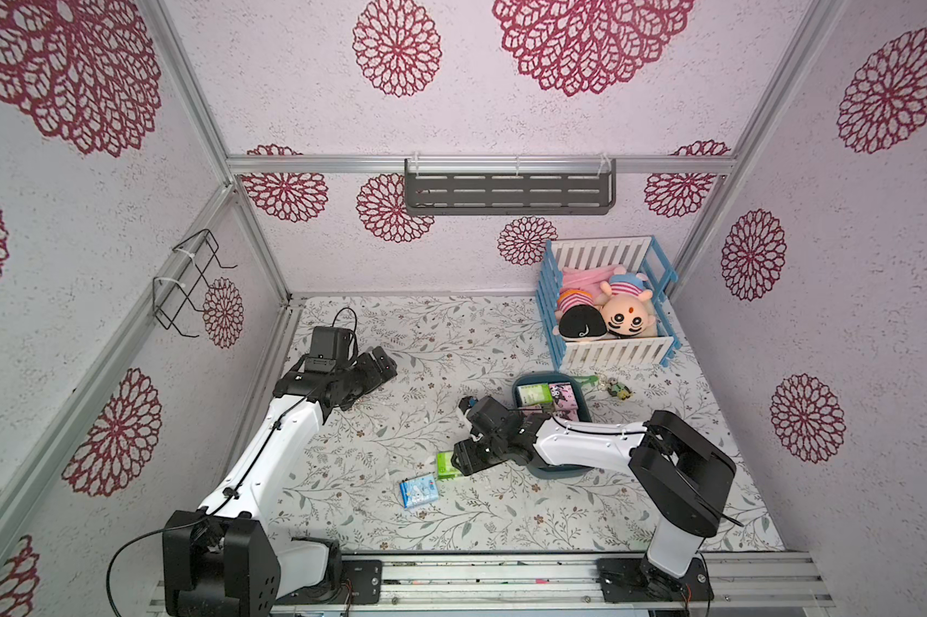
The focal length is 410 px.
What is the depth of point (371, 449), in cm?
93.1
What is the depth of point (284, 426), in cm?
51.6
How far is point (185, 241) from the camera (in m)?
0.820
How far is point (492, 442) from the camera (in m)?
0.758
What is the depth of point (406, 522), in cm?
82.9
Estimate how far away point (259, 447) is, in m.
0.489
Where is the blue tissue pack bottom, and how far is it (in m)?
(415, 491), 0.840 m
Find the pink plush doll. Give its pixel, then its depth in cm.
(578, 316), 103.1 cm
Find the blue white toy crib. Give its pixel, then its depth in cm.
(560, 253), 109.9 cm
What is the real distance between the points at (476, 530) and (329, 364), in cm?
46.3
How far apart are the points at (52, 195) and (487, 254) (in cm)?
90.4
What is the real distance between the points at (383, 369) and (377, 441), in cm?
26.3
